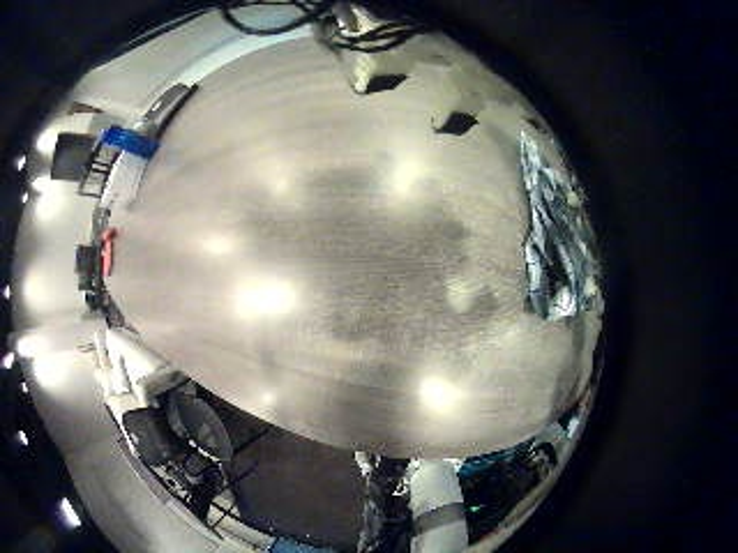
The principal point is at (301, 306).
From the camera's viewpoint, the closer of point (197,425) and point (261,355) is point (261,355).
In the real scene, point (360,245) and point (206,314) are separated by 0.227 m, point to point.
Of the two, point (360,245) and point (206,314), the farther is point (206,314).
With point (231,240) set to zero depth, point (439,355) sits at -0.074 m.
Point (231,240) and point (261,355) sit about 0.156 m from each other.
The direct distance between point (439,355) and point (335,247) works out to 0.152 m.
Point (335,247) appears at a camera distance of 0.168 m.
